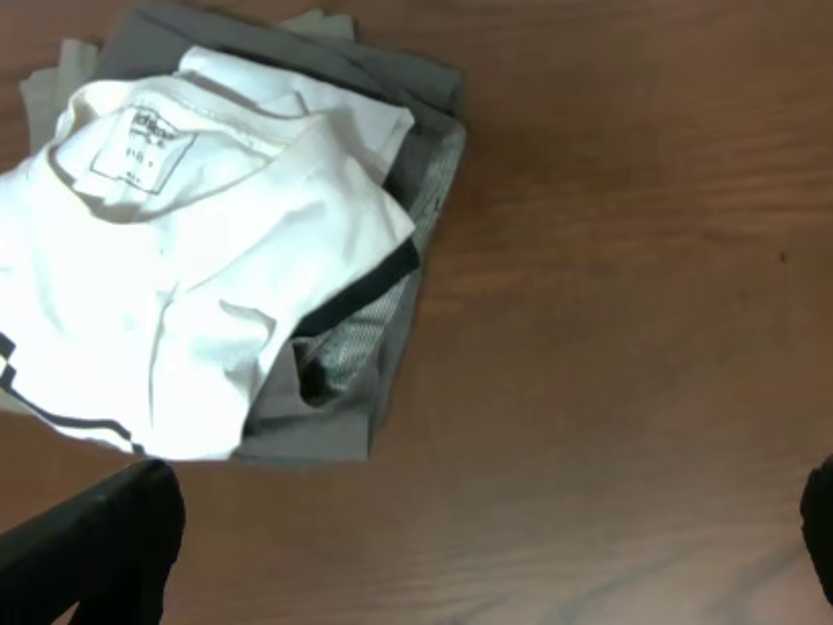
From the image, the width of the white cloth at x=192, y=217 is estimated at 21.3 cm.
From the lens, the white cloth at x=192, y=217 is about 32.1 cm away.
